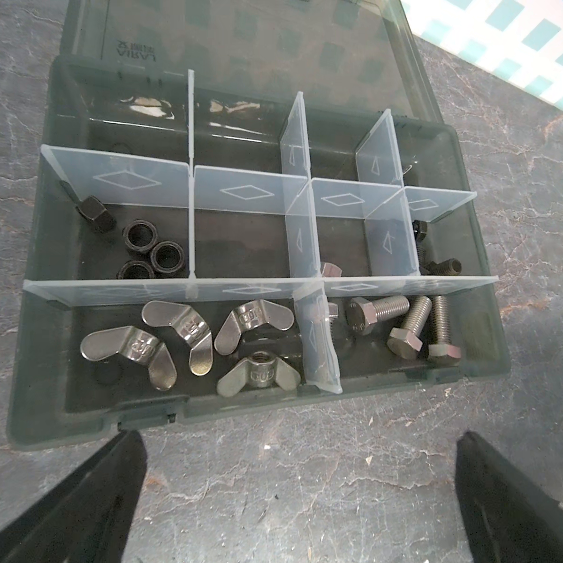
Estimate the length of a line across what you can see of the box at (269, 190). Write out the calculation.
True size ~ 30.3 cm
Opposite edges: (32, 228), (463, 160)
Apparent size = sqrt((463 - 32)**2 + (228 - 160)**2) = 436 px
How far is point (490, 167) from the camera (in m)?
0.355
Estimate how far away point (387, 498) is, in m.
0.226
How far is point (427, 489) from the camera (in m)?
0.237
